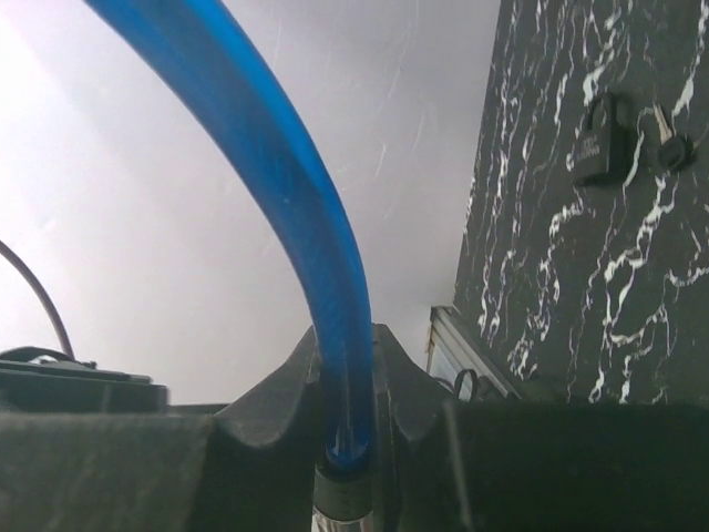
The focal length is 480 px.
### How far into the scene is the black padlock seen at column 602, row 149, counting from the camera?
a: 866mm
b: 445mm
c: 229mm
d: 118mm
b

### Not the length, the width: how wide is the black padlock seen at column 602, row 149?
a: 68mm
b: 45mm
b

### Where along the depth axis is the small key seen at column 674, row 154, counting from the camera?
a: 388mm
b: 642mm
a

